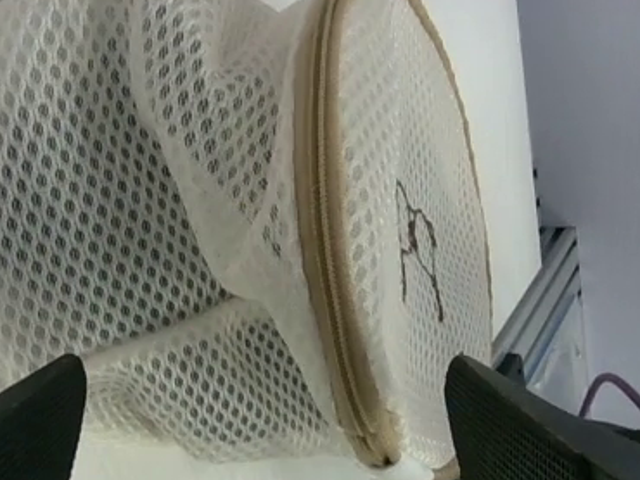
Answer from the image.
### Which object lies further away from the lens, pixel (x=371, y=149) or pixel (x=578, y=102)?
Pixel (x=578, y=102).

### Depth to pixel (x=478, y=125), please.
Approximately 487 mm.

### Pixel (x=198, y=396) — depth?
Approximately 176 mm.

